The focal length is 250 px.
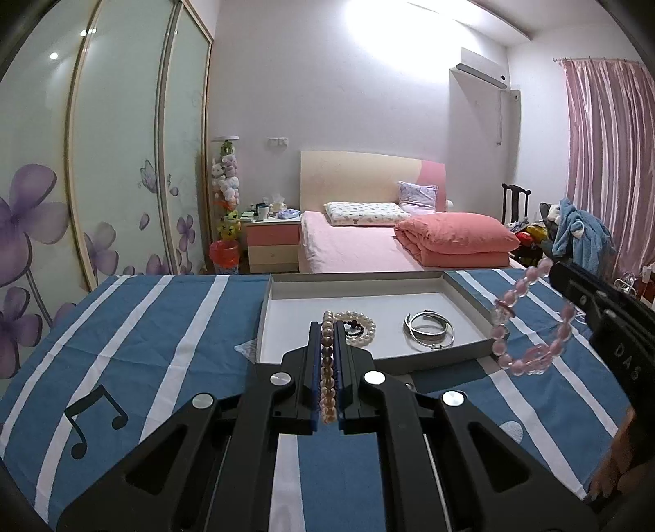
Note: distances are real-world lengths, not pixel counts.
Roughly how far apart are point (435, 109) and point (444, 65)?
60.7 cm

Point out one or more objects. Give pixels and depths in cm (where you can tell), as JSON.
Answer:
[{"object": "blue striped cloth", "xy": [155, 327], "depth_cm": 30.7}, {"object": "shallow grey tray", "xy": [470, 304], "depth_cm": 36.2}, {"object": "pearl bracelet", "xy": [328, 368]}, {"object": "coiled pearl strand", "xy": [363, 320]}]

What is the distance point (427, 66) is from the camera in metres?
1.86

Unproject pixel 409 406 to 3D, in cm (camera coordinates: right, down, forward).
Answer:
(2.3, 3.9, 5.9)

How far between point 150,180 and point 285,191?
125.9cm

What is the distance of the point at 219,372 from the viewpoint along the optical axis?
0.823 feet

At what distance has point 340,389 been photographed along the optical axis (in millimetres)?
73

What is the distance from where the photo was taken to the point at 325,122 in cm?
201.4

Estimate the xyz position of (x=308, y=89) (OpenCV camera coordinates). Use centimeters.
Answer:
(-16.3, -158.1, 186.9)

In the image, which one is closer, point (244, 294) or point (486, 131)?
point (244, 294)

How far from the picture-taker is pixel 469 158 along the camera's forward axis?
231.0 centimetres

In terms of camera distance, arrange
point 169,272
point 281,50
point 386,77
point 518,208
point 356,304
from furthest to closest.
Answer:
point 518,208, point 386,77, point 281,50, point 169,272, point 356,304

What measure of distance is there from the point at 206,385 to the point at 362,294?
28.2cm

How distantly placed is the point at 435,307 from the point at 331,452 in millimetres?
291

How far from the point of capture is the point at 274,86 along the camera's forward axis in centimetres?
180.9

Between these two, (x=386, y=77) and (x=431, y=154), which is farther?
(x=431, y=154)

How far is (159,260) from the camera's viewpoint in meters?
1.29

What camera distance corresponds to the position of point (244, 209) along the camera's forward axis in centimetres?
219.7
